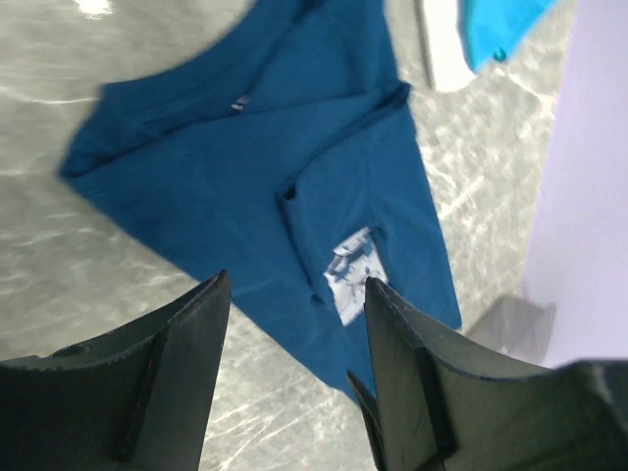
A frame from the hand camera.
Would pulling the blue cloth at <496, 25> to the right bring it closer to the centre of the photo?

No.

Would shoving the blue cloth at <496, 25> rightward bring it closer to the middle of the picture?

No.

